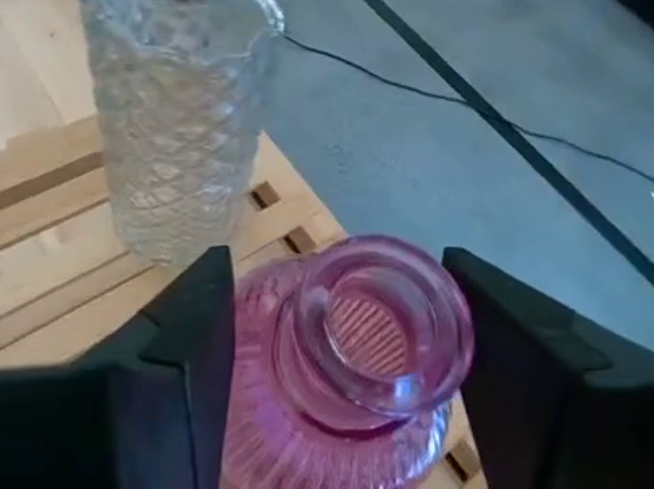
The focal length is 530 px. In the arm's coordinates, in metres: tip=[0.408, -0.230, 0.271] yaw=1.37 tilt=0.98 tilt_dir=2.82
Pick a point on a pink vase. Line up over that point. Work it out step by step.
Pink vase: at (339, 352)
Going straight down, the gripper lands at: (340, 284)
Offset right in the image ≈ -0.005 m
Offset up in the image ≈ -0.020 m
Image right, in the arm's axes = (cos(yaw), sin(yaw)) = (cos(1.37), sin(1.37)) = (0.199, 0.980)
Image up, in the arm's axes = (-sin(yaw), cos(yaw)) = (-0.980, 0.199)
Move = offset right × image right + offset up × image up = -0.005 × (0.199, 0.980) + (-0.020) × (-0.980, 0.199) = (0.019, -0.009) m
Target = tip + move = (0.408, -0.230) + (0.019, -0.009) = (0.427, -0.239) m
Length of the move = √(0.019² + (-0.009)²) = 0.021 m
Lined up before the move (within 0.02 m)? 0.021 ≥ 0.02, so no
